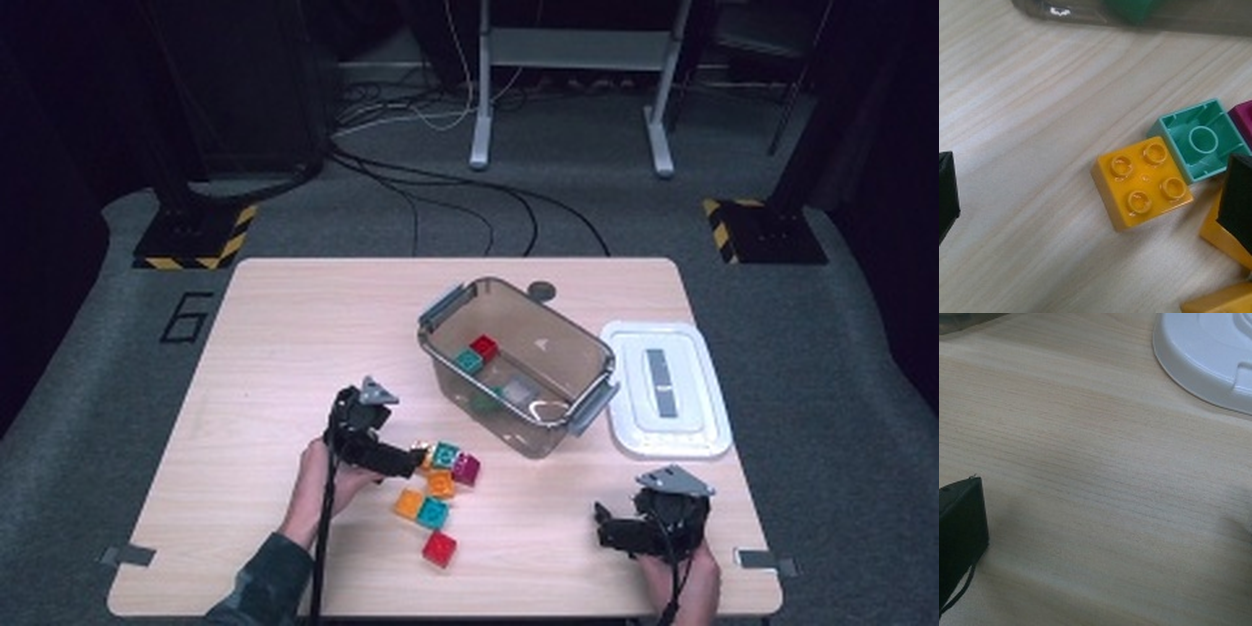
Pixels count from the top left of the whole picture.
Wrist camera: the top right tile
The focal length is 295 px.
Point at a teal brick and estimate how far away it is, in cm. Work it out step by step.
Location: (1199, 138)
Edge pixels: (1179, 111), (1217, 174)
Size in the image = √((1217 − 1179)² + (174 − 111)²) = 74 px
Actual size ≈ 3.2 cm
Distance from the camera = focal length × actual size / size in the image = 295 × 3.2 / 74 = 12.8 cm
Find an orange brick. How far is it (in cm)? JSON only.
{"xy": [1141, 182], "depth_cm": 12.3}
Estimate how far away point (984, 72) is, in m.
0.160
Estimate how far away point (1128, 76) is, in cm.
16.4
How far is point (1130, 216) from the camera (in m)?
0.118
